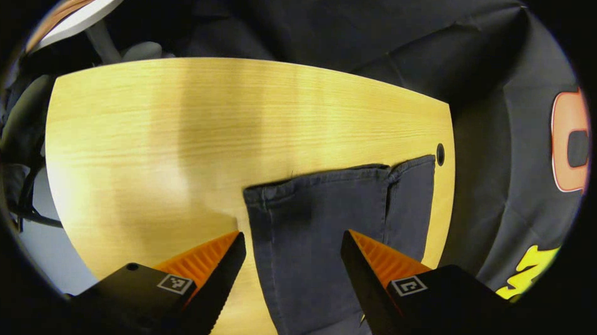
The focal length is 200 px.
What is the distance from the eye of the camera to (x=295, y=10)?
368 mm

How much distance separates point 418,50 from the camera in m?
0.43

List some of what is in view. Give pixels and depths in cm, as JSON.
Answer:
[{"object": "light wooden table", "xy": [151, 135], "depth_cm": 12.2}]

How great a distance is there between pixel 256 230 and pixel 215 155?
8.3 centimetres

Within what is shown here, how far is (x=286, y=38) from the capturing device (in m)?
0.48

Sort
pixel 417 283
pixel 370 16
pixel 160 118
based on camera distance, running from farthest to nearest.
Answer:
1. pixel 370 16
2. pixel 160 118
3. pixel 417 283

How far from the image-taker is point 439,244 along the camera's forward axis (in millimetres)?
435

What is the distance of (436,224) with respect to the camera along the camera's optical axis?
390 mm

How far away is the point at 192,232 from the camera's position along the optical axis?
0.14 m

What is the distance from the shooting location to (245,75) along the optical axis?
156mm

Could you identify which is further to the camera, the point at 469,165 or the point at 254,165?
the point at 469,165

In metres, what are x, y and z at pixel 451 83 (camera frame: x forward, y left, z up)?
(0.411, -0.453, 0.273)

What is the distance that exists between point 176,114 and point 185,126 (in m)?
0.01

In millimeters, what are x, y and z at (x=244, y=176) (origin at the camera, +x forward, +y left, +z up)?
(164, 46, -9)

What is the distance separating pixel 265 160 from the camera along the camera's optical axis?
0.17 metres

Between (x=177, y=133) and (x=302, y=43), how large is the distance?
0.55 meters

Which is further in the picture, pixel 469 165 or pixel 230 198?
pixel 469 165

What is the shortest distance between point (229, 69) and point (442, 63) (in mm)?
605
